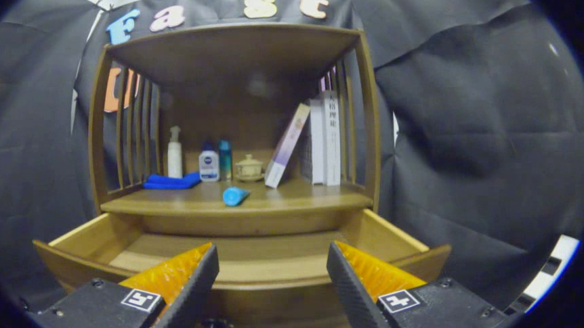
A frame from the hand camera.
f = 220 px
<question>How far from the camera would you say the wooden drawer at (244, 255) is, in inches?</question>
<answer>Roughly 15in</answer>
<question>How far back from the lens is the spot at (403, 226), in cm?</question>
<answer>Roughly 90cm</answer>
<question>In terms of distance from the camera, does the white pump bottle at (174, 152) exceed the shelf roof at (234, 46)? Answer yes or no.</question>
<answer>Yes</answer>
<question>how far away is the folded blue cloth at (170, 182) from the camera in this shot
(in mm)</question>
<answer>Roughly 510mm</answer>
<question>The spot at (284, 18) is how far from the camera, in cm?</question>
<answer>Roughly 99cm</answer>
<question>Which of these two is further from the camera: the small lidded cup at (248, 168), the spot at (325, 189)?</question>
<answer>The small lidded cup at (248, 168)</answer>
